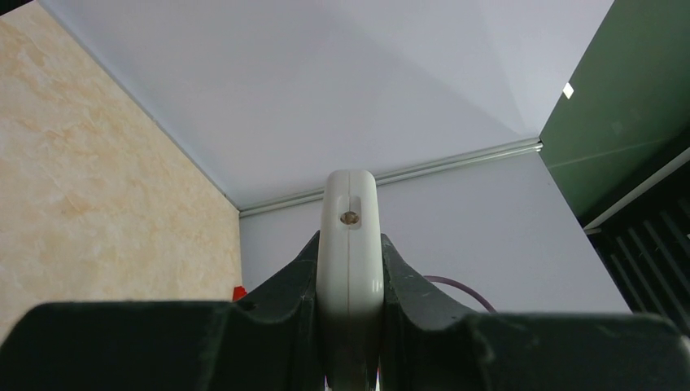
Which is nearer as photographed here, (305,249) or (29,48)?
(305,249)

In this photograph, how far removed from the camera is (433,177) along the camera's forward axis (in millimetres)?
1088

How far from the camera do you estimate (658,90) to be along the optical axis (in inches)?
59.02

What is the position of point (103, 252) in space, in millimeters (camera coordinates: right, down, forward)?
(-334, 76, 471)

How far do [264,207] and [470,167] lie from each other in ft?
2.14

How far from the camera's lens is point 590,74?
137.0 cm

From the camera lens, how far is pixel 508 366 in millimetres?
34

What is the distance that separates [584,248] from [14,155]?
115.2cm

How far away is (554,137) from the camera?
67.12 inches

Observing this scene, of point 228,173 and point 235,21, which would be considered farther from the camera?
point 228,173

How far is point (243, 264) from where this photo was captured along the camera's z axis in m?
1.02

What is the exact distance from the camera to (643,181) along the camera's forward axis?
6.665 feet

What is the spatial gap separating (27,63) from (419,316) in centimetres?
56.7

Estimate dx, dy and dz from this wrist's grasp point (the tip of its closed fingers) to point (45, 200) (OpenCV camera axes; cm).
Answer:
(-35.3, -1.3, 25.2)

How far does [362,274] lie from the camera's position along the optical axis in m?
0.09

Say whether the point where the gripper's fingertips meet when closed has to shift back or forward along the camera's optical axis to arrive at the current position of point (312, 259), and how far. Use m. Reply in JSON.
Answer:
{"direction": "back", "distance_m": 0.039}

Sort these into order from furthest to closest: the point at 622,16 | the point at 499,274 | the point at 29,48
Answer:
the point at 622,16
the point at 499,274
the point at 29,48

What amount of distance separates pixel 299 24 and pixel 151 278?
488 mm

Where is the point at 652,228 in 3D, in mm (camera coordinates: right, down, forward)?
(1855, 202, 2138)

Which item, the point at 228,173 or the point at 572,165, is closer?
the point at 228,173

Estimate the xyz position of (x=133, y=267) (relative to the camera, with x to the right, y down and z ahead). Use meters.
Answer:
(-0.327, 0.108, 0.526)

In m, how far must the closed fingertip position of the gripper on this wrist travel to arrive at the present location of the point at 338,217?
0.05

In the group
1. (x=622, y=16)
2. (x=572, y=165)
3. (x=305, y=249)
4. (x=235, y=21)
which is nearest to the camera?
(x=305, y=249)

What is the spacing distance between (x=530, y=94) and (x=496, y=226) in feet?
1.19

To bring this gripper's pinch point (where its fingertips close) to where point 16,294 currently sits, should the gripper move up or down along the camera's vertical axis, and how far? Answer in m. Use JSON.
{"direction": "down", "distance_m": 0.079}

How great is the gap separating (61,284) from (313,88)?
1.761ft

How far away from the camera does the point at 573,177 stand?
6.824ft
